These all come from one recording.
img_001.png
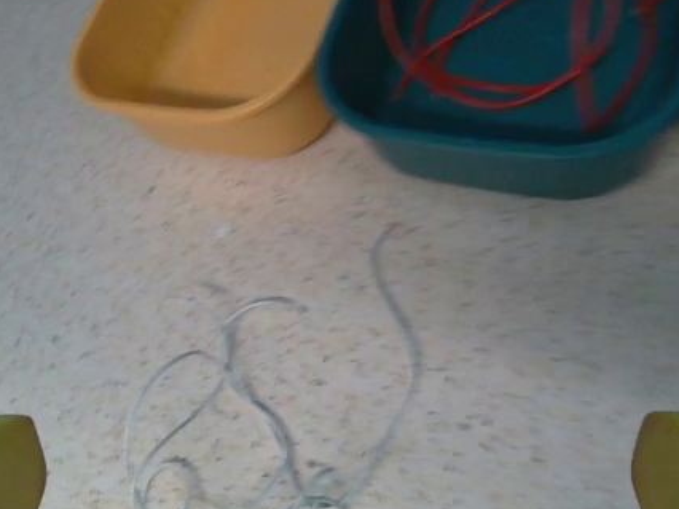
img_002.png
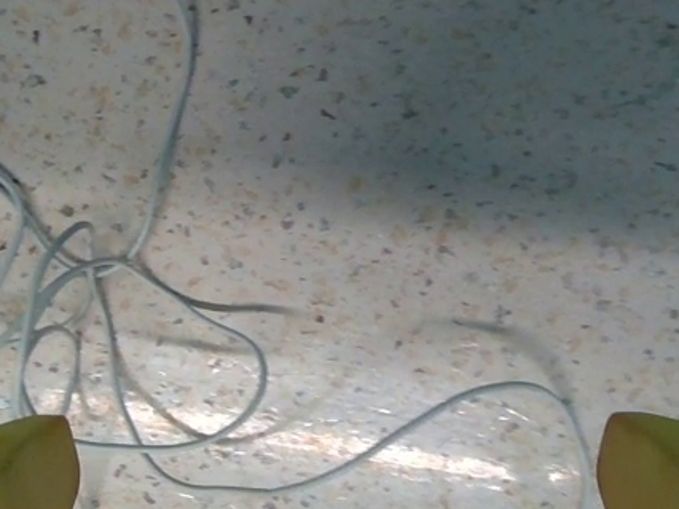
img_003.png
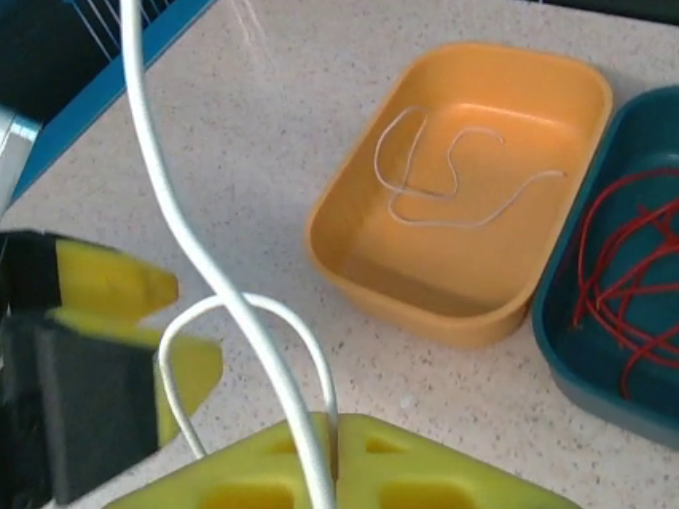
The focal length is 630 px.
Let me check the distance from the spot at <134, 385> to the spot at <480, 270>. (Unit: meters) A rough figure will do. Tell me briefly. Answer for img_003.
0.31m or so.

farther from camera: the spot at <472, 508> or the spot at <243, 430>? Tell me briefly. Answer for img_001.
Farther: the spot at <243, 430>

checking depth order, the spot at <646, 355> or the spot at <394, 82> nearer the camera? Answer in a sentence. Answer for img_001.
The spot at <646, 355> is the nearer one.

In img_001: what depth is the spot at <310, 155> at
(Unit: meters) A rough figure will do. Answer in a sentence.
It's 0.36m away.

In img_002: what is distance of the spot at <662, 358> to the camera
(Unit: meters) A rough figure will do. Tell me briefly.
0.16m from the camera.

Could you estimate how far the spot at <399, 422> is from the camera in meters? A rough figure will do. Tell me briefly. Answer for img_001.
Depth: 0.28m.

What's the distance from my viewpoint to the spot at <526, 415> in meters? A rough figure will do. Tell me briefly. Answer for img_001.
About 0.27m.

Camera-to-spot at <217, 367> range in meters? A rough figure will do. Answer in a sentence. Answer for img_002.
It's 0.18m away.

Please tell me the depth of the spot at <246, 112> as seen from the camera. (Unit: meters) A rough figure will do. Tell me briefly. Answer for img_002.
Roughly 0.16m from the viewpoint.

